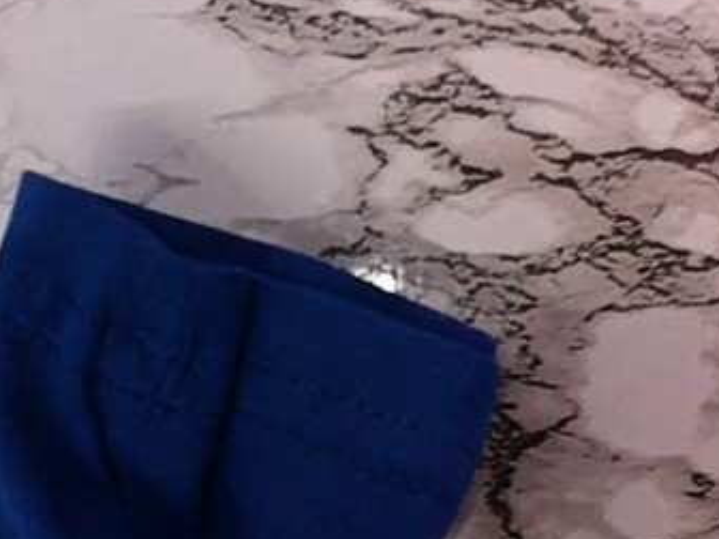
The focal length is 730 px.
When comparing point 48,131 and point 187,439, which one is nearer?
point 187,439

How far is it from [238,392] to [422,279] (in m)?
0.030

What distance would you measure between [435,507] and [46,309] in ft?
0.197

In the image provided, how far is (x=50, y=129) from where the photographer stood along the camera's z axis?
117 millimetres

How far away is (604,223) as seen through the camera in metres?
0.100

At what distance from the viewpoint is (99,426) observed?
0.093m

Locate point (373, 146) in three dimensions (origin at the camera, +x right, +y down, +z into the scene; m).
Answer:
(0.002, -0.018, 0.107)

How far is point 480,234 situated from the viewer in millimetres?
102

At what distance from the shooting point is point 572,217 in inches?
3.96

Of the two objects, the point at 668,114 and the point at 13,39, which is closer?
the point at 668,114

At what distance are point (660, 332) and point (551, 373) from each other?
0.017 metres

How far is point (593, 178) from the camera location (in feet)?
0.330

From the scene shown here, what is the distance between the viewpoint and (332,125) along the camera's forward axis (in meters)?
0.108

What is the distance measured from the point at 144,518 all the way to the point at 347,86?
0.069 meters

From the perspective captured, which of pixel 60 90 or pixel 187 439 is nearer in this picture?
pixel 187 439

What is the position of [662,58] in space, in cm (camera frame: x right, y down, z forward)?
(4.6, -3.1, 10.1)

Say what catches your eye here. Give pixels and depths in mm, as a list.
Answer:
- sleeve hem (227,426): 94 mm

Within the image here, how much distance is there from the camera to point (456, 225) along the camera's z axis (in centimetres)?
10.3
